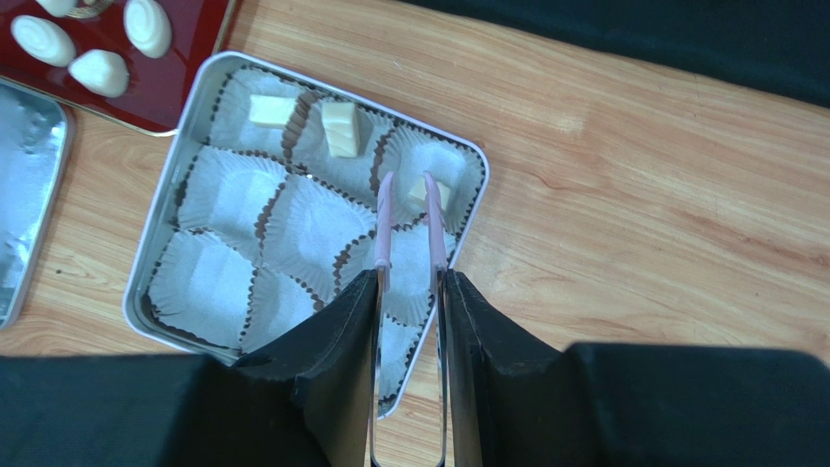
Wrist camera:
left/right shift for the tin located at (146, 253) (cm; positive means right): -16.1
